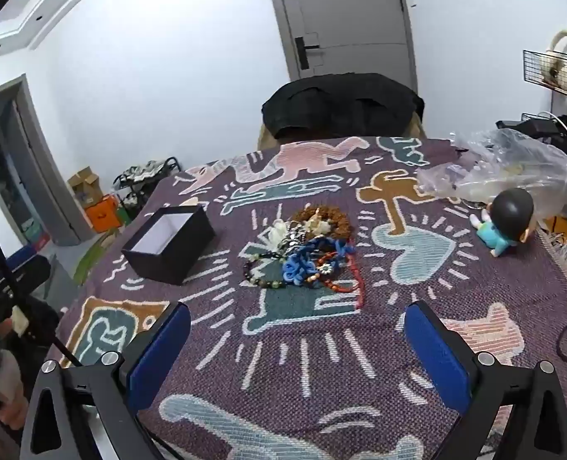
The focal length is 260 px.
The point at (x=426, y=132) and the point at (x=314, y=336): which is further from the camera?
(a) the point at (x=426, y=132)
(b) the point at (x=314, y=336)
a
What's the depth to the point at (x=158, y=113)?
(a) 169.8cm
(b) 107.3cm
a
Which of the point at (x=168, y=322) or the point at (x=307, y=406) is the shorter distance from the camera?
(a) the point at (x=168, y=322)
(b) the point at (x=307, y=406)
a
What distance separates the point at (x=367, y=83) from the camera?
(a) 130.0cm
(b) 66.0cm
b
Camera-to-point at (x=339, y=55) range?
(a) 968.8cm
(b) 138.2cm
(c) 264.6cm
(d) 506.2cm
b
